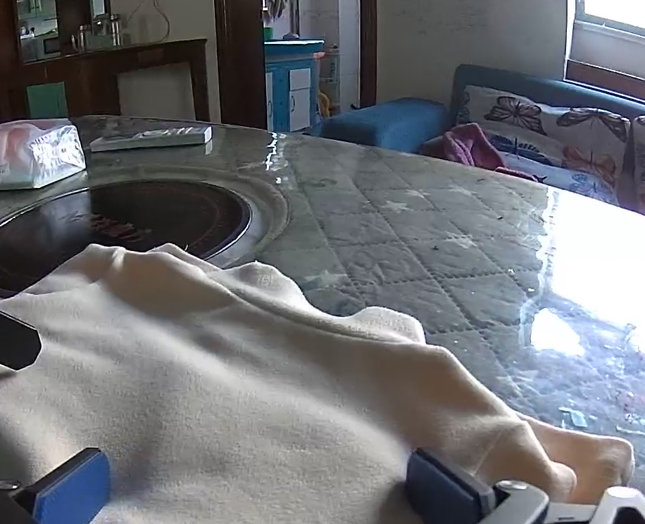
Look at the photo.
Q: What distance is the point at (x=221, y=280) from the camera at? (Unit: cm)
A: 25.2
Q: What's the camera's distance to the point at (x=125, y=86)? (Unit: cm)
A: 277.4
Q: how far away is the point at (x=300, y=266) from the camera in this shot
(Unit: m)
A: 0.325
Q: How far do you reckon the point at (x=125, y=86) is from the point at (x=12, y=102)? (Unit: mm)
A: 1496
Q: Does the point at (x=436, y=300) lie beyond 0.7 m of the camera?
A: no
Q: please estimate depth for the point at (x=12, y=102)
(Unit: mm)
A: 3452
